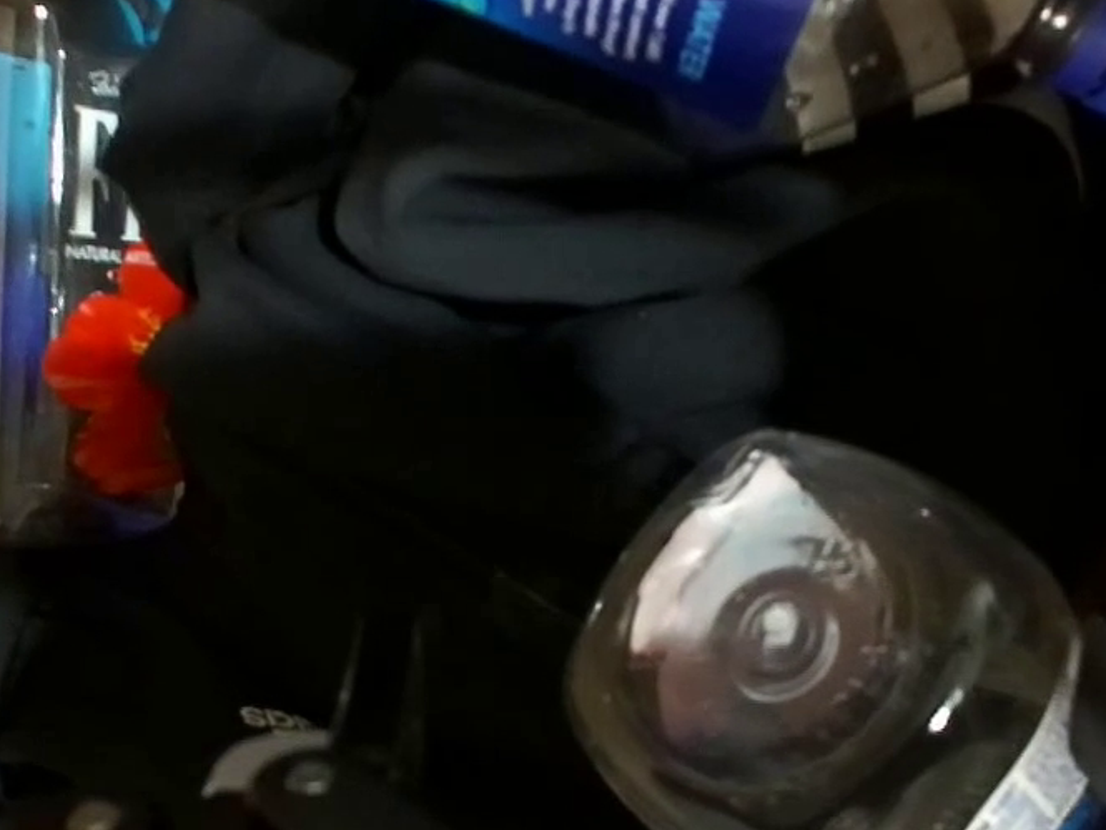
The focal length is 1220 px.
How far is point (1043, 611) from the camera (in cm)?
16.7
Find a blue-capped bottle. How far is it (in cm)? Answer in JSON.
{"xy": [35, 298], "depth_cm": 28.5}
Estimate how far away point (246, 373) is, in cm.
25.4
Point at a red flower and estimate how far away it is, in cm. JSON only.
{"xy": [125, 456], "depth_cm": 30.0}
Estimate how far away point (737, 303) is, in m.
0.220
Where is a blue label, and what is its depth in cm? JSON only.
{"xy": [679, 10], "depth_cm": 17.3}
